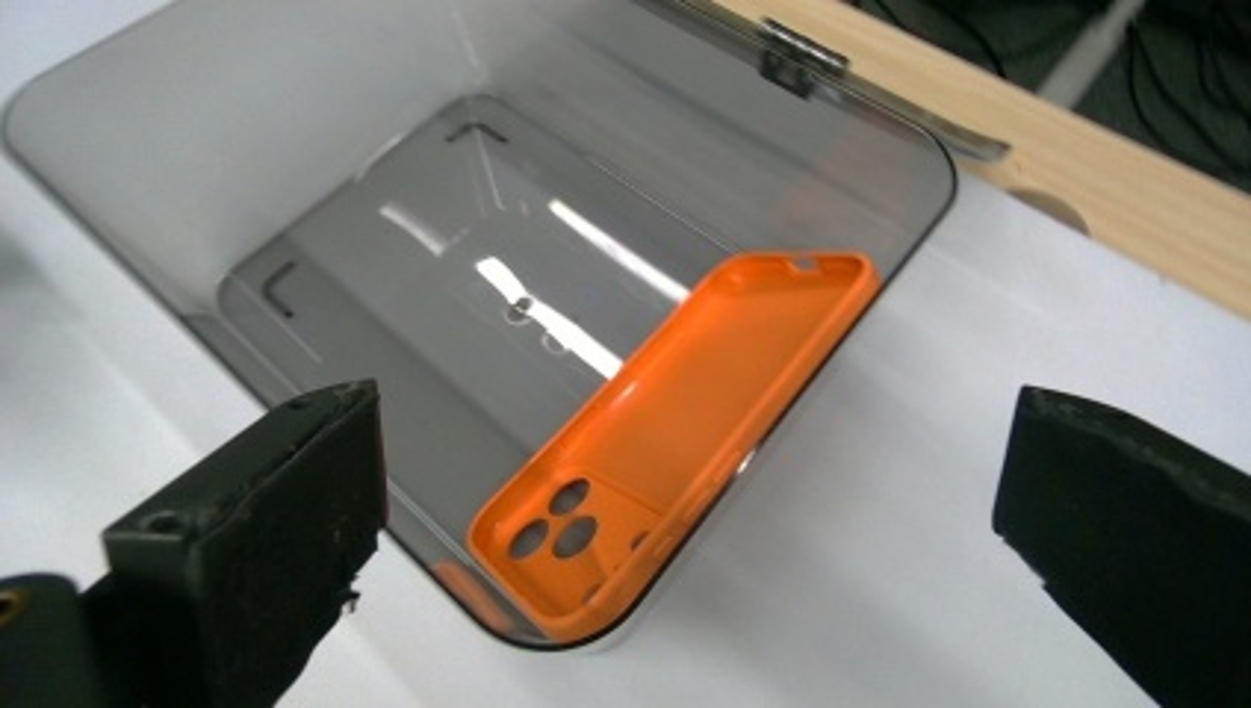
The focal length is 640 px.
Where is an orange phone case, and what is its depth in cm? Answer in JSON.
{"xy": [694, 411], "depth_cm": 22.8}
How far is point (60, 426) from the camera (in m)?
0.25
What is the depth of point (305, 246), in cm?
28.3
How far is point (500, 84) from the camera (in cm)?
32.5
